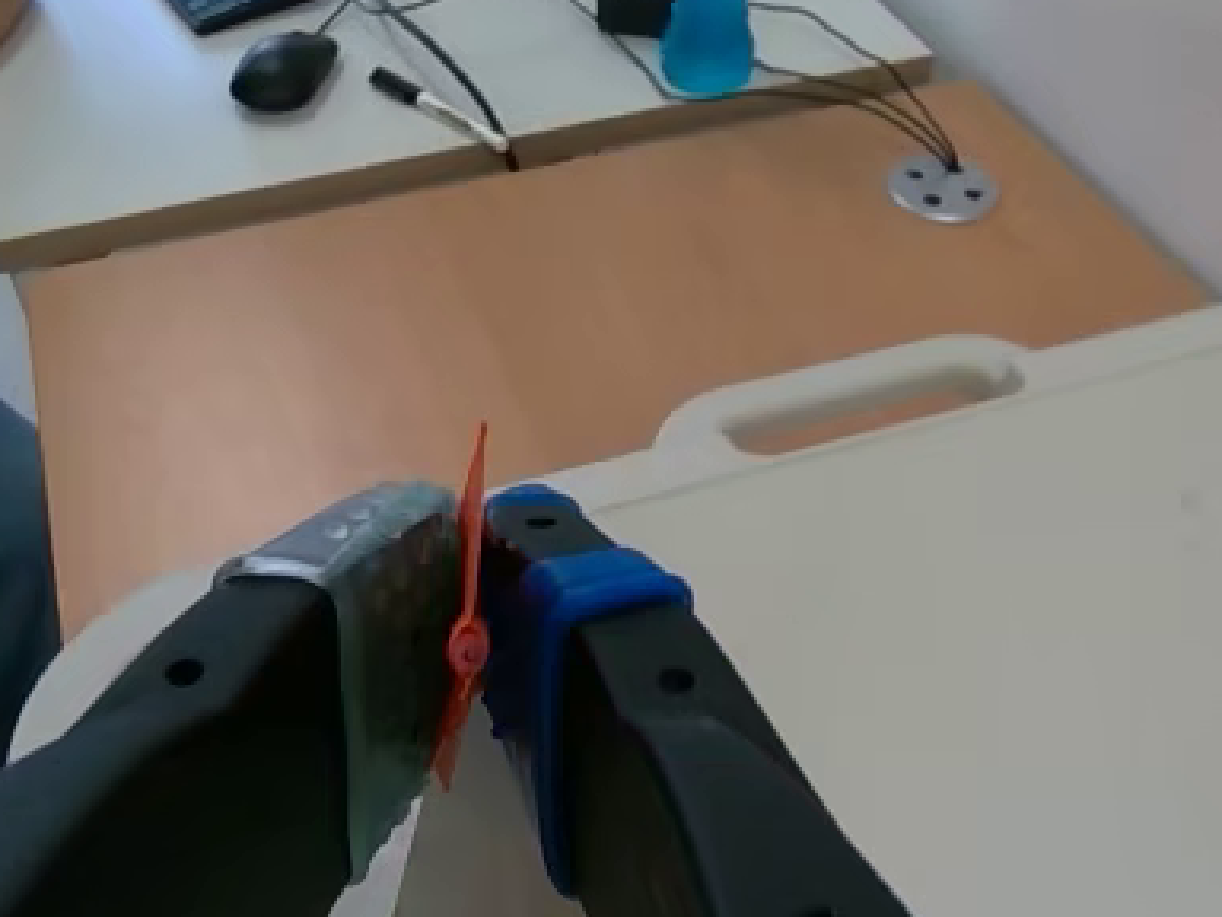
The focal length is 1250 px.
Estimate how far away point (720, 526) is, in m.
0.360
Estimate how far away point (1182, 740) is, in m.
0.319
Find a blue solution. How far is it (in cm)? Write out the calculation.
Position in the image: (708, 49)
Endpoints: (669, 27), (749, 27)
Span in the image = 749 - 669 = 80 px
True span ≈ 5.6 cm
Depth = focal length * true span / span in the image = 1250 * 5.6 / 80 = 87.5 cm
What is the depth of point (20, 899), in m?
0.065
